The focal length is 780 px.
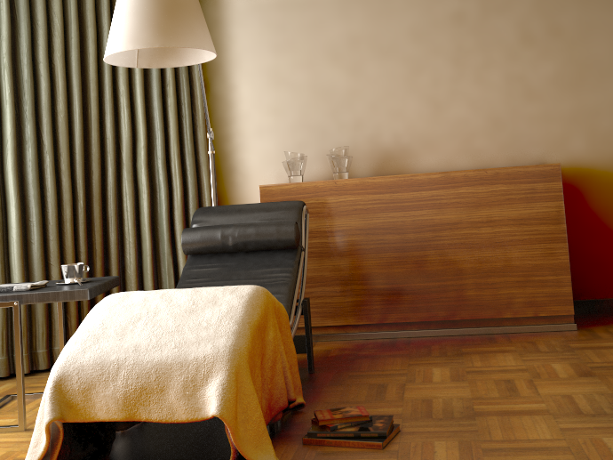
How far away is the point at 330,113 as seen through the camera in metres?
4.86

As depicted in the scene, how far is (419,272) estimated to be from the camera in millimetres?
4388

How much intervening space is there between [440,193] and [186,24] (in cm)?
193

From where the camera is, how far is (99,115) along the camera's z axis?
4.41m

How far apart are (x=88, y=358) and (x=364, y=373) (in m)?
1.51

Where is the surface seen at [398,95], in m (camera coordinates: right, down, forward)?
(0.57, -0.83, 4.79)

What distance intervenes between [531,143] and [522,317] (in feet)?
3.46

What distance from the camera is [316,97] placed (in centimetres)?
486

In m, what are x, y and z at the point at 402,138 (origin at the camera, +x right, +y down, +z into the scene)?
(0.59, -0.56, 4.80)

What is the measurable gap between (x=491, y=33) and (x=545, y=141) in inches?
28.5

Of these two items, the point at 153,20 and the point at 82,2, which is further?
the point at 82,2

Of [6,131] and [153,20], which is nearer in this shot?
[153,20]

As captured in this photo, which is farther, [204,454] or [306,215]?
[306,215]

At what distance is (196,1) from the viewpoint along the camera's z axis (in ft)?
10.0

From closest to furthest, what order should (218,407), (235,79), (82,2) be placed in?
1. (218,407)
2. (82,2)
3. (235,79)

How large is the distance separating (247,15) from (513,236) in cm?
214

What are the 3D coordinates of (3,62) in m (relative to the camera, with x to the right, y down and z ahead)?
(-1.59, -0.87, 4.04)

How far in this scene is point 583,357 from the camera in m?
3.66

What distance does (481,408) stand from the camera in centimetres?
296

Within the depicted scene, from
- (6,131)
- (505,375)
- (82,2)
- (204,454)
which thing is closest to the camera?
(204,454)

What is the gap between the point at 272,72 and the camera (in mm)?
4899

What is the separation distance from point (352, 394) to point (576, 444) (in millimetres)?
1019

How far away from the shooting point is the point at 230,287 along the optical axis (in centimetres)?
285
